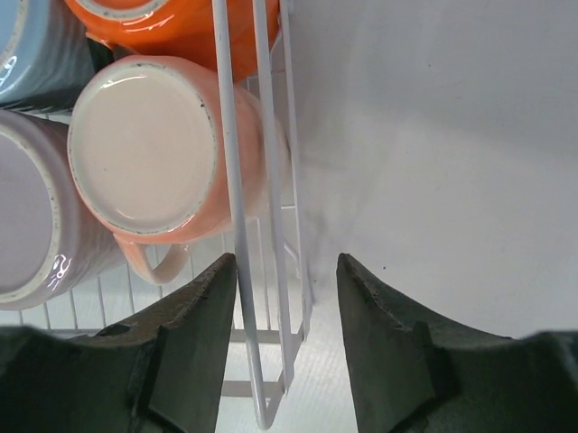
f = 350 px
Suppose I rotate this shot 90° clockwise to make it portrait. Will the orange cup at pixel (x=155, y=27) sit lower or higher in the frame than the light blue mug at pixel (x=47, y=68)?
a) higher
b) lower
Answer: b
If you tore the picture into two strips with a vertical tear separating the light blue mug at pixel (x=47, y=68) from the orange cup at pixel (x=155, y=27), which strip would the light blue mug at pixel (x=47, y=68) be on, the right or left strip?
a) left
b) right
Answer: a
